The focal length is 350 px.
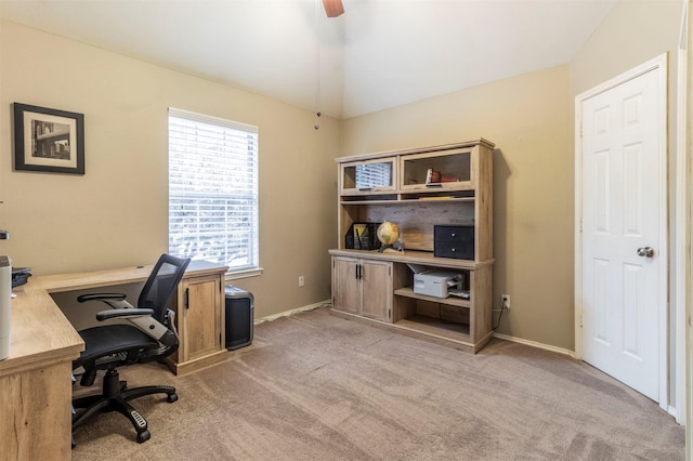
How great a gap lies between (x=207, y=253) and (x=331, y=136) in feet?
7.34

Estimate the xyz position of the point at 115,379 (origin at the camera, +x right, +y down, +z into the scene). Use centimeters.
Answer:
(-134, 87, 203)

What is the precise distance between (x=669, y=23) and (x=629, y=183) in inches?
38.4

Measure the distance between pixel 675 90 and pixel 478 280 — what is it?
1798mm

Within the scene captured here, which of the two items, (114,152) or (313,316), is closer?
(114,152)

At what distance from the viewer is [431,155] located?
3342 millimetres

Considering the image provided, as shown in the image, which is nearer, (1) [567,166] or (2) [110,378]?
(2) [110,378]

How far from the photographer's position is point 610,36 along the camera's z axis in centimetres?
255

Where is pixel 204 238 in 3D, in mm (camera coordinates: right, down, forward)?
(-1394, 79, 3418)

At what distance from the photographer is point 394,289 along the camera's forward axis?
3.56 meters

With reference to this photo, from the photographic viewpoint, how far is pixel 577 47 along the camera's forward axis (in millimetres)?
2840

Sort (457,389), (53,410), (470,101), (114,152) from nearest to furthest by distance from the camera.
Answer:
1. (53,410)
2. (457,389)
3. (114,152)
4. (470,101)

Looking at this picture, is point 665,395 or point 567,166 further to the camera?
point 567,166

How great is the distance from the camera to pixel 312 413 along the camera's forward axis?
2094 mm

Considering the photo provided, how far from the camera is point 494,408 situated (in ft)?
7.07

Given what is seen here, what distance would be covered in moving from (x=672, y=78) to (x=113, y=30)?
3816 millimetres

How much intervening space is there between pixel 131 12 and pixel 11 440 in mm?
2788

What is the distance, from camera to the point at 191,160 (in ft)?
10.8

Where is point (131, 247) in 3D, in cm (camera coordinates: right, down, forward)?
(-179, 14, 291)

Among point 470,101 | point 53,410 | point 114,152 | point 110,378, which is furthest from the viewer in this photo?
point 470,101

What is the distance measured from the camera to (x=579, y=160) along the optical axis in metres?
2.83

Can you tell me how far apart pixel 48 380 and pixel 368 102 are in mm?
3950

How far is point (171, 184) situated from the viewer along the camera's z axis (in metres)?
3.16
